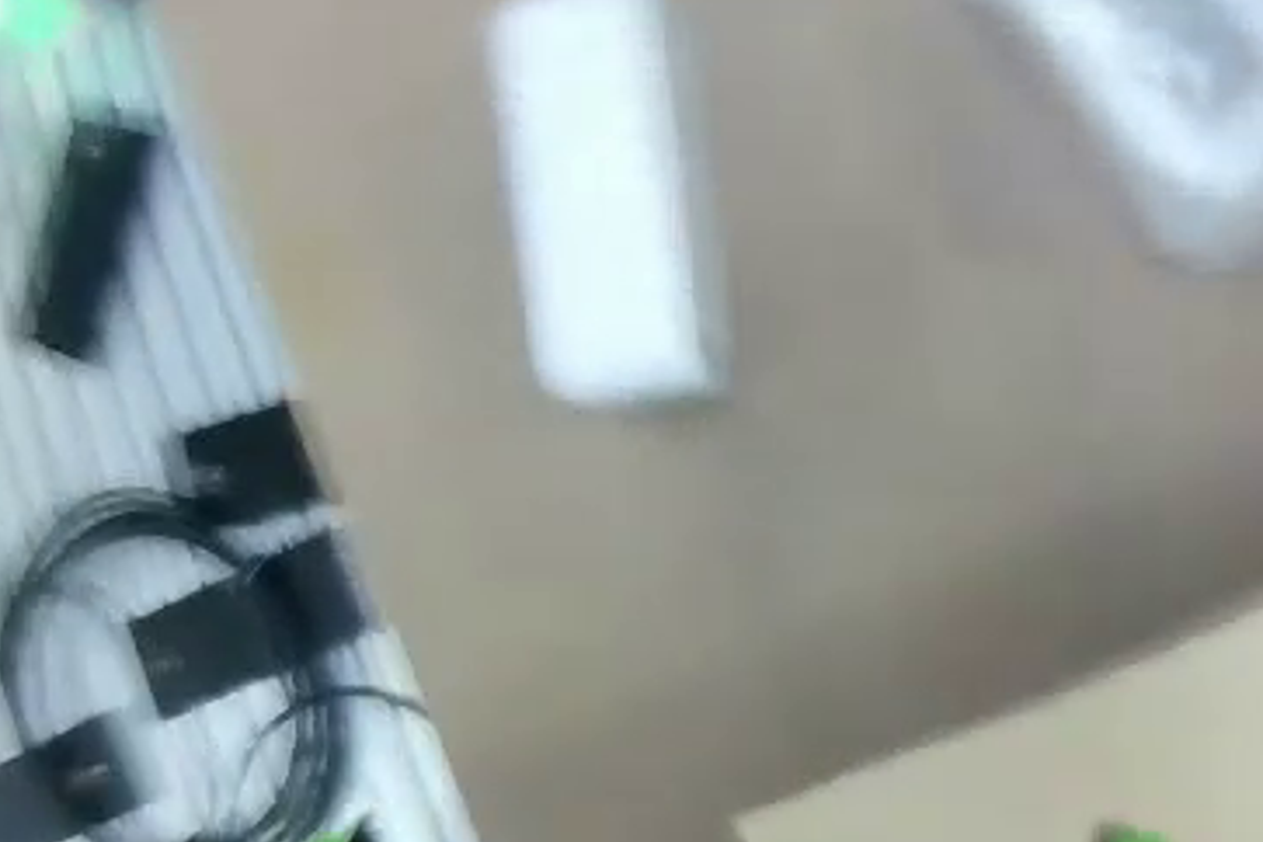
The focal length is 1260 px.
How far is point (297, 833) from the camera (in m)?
0.653
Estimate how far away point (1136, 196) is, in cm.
40.5
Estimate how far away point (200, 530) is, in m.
0.641
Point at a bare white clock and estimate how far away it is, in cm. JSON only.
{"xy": [600, 182], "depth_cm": 38.1}
